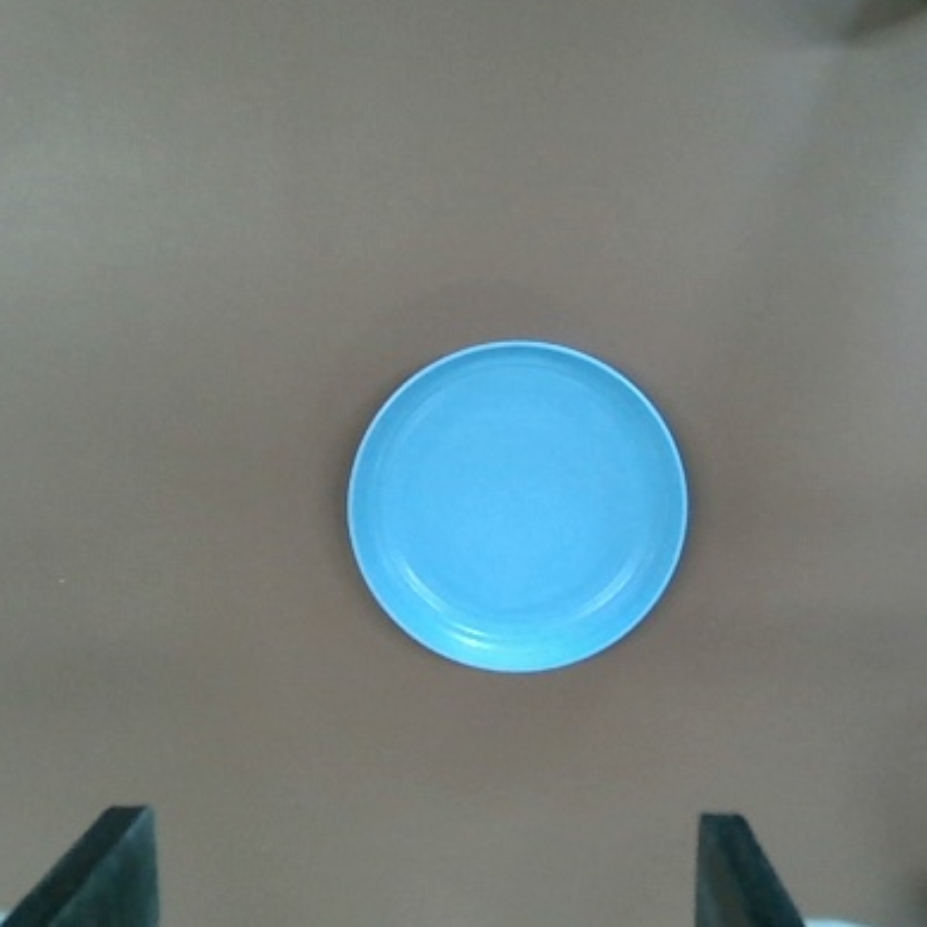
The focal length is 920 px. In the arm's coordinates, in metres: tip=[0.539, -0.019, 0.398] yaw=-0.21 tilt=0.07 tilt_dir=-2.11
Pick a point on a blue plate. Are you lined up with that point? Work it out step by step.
Blue plate: pixel (514, 509)
Spot straight below the gripper: (486, 479)
Offset right in the image: about 0.016 m
Offset up in the image: about -0.019 m
Image right, in the arm's axes = (cos(yaw), sin(yaw)) = (cos(-0.21), sin(-0.21)) = (0.978, -0.208)
Image up, in the arm's axes = (-sin(yaw), cos(yaw)) = (0.208, 0.978)
Move = offset right * image right + offset up * image up = 0.016 * (0.978, -0.208) + (-0.019) * (0.208, 0.978) = (0.012, -0.022) m
Goal = tip + move = (0.539, -0.019) + (0.012, -0.022) = (0.551, -0.041) m
Length of the move = sqrt(0.012^2 + (-0.022)^2) = 0.025 m
Lined up (within 0.02 m)? 0.025 >= 0.02, so no
